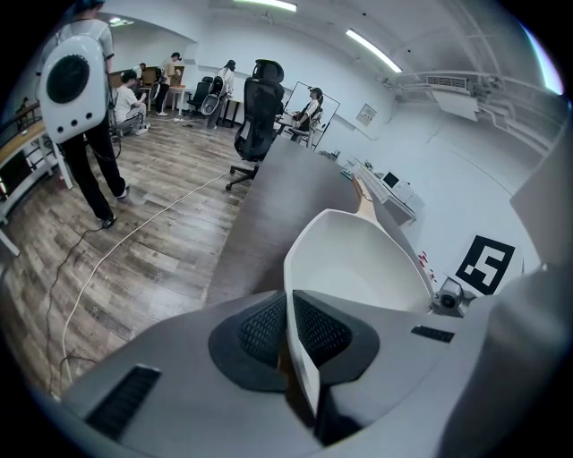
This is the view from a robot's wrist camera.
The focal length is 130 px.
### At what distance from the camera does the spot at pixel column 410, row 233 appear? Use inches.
About 80.7 in.

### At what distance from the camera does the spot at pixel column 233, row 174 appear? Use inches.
About 65.5 in.

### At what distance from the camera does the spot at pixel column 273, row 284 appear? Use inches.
About 7.4 in.

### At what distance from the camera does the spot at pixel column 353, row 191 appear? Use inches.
About 26.3 in.

